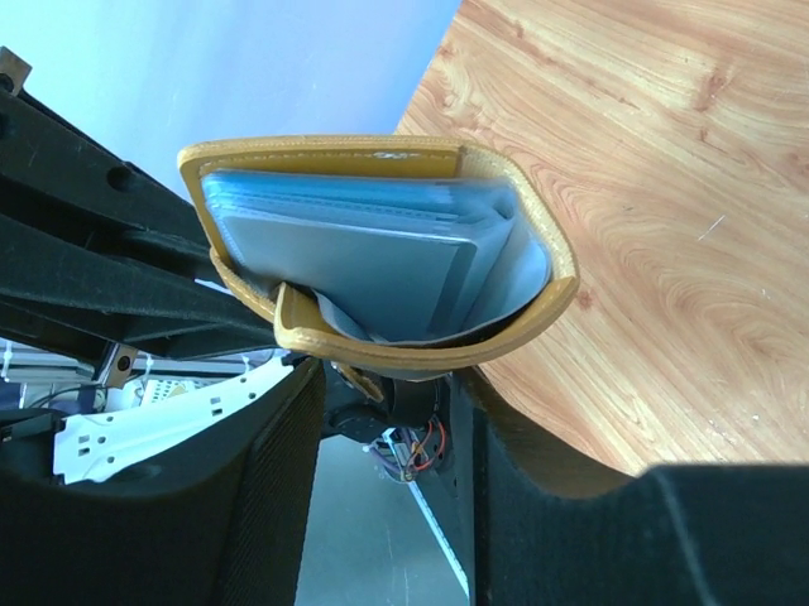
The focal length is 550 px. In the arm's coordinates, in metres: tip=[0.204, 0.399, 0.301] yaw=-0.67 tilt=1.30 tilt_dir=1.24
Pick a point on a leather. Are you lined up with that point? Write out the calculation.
Leather: at (360, 157)
Going straight down, the gripper lands at: (759, 415)
Offset right in the picture ≈ 0.038 m, after correcting for the viewing angle (in raw pixels, the point is left of the landing spot)
Offset up in the picture ≈ 0.035 m
Picture right, in the arm's axes = (cos(yaw), sin(yaw)) = (cos(-0.67), sin(-0.67)) = (0.784, -0.621)
Picture up, in the arm's axes = (-sin(yaw), cos(yaw)) = (0.621, 0.784)
Move = offset right * picture right + offset up * picture up = 0.038 * (0.784, -0.621) + 0.035 * (0.621, 0.784) = (0.052, 0.004) m
Target = tip + move = (0.204, 0.399) + (0.052, 0.004) = (0.256, 0.403) m
Distance to move = sqrt(0.052^2 + 0.004^2) = 0.052 m
Lined up (within 0.02 m)? 0.052 >= 0.02, so no
